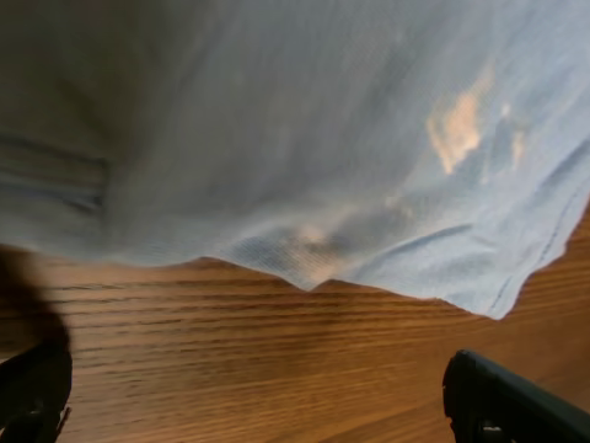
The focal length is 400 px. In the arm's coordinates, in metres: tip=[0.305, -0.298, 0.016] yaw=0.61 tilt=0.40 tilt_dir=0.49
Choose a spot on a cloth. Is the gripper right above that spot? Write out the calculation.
Cloth: pixel (366, 142)
Spot straight below the gripper: (228, 308)
Offset right in the picture ≈ 0.038 m
Offset up in the picture ≈ 0.044 m
Picture right, in the arm's axes = (cos(yaw), sin(yaw)) = (cos(0.61), sin(0.61)) = (0.820, 0.573)
Picture up, in the arm's axes = (-sin(yaw), cos(yaw)) = (-0.573, 0.820)
Move = offset right × picture right + offset up × picture up = 0.038 × (0.820, 0.573) + 0.044 × (-0.573, 0.820) = (0.006, 0.058) m
Goal = tip + move = (0.305, -0.298) + (0.006, 0.058) = (0.311, -0.240) m
Distance to move = √(0.006² + 0.058²) = 0.058 m
Lined up (within 0.02 m)? 0.058 ≥ 0.02, so no
